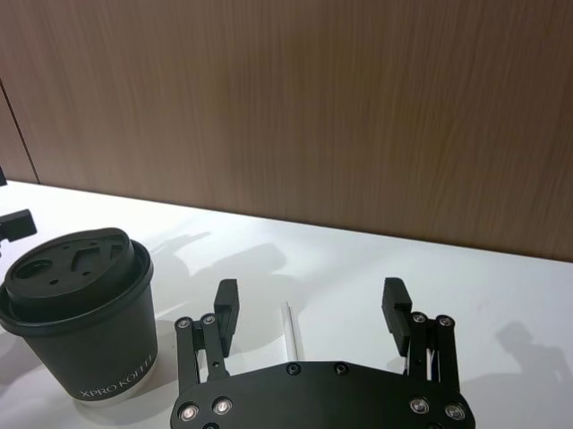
- At what distance from the camera does the spot at pixel (493, 45) appear?
- About 31.1 cm
- Find the depth of the straw located at (288, 330).
- About 31.0 cm
- Could you figure out which of the spot at pixel (260, 288) and the spot at pixel (558, 372) is farther away?
- The spot at pixel (260, 288)
- Is the gap between the camera and the spot at pixel (219, 411) smaller than 19 cm? Return a boolean.
- True
- Need to know the nearer one: the spot at pixel (466, 301) or the spot at pixel (123, 360).
- The spot at pixel (123, 360)
- In this picture, how far from the camera is the spot at pixel (82, 214)?
- About 50.6 cm
